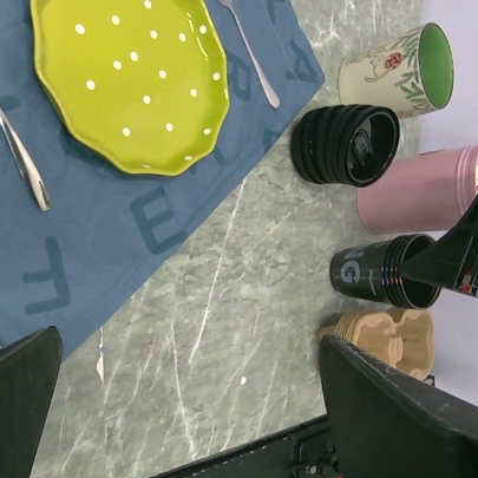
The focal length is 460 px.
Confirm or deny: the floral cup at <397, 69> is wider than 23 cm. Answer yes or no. No
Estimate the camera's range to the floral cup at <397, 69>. Somewhere near 55.8 cm.
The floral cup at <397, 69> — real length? 14.7 cm end to end.
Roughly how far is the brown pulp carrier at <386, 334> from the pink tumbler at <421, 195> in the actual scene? Roughly 18.6 cm in a straight line.
